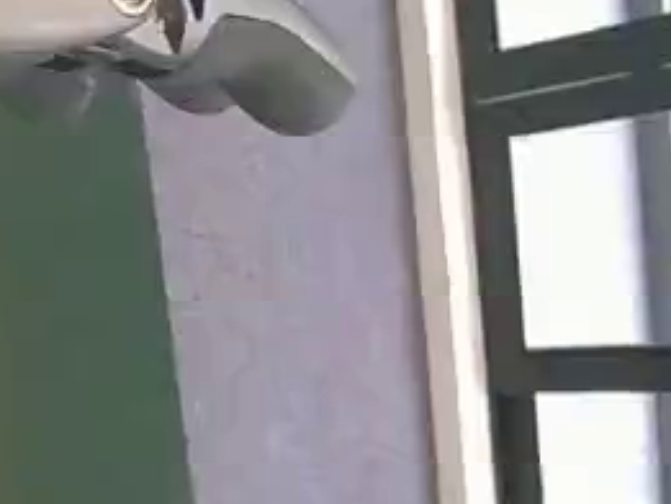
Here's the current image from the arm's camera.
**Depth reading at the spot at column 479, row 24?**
263 centimeters

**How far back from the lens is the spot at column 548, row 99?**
259 centimeters

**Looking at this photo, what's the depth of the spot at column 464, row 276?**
253 centimeters

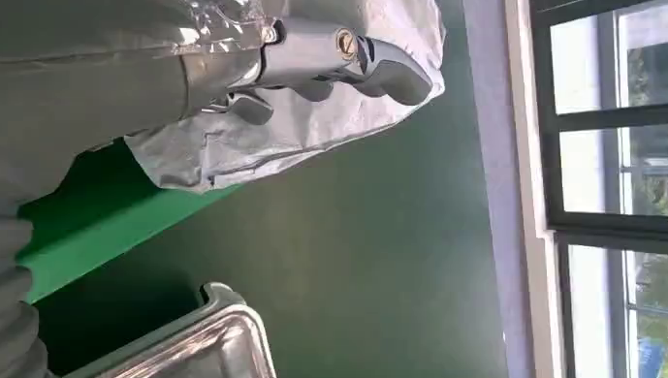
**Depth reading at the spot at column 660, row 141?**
211 centimeters

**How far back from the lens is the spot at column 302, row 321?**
34 centimeters

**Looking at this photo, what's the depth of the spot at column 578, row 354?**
260 centimeters

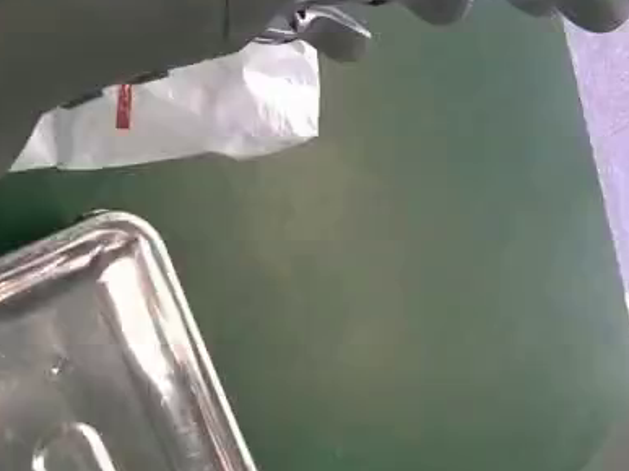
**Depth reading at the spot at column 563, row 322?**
58 centimeters

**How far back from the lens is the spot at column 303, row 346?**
40 centimeters

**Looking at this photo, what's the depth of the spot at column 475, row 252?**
51 centimeters

